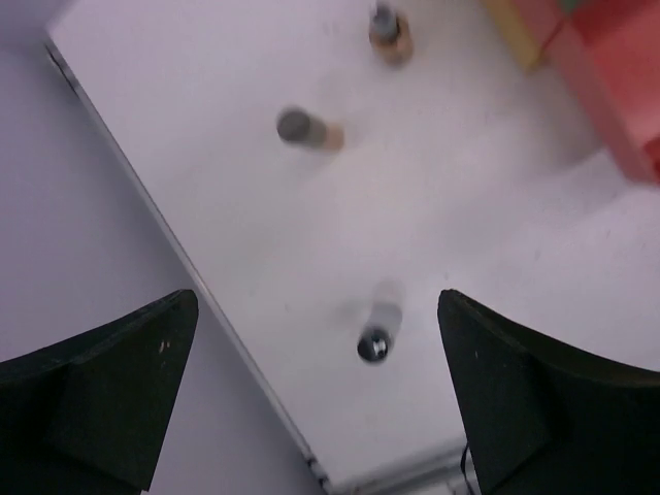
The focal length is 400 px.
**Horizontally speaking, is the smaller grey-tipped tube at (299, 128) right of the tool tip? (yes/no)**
no

